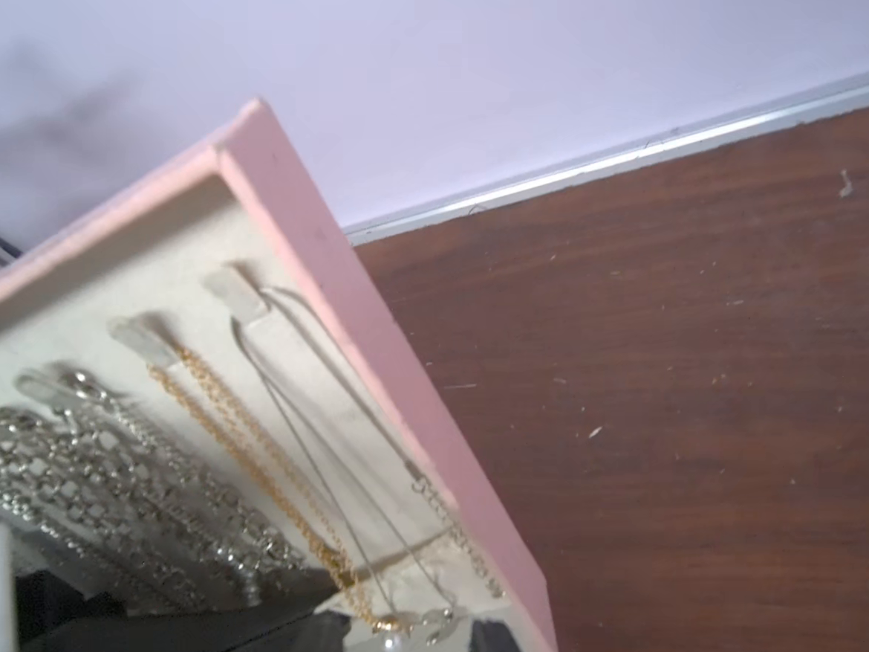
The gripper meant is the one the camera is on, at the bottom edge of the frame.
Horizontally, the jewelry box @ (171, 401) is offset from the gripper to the left.
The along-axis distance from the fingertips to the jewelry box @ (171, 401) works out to 0.04 meters.
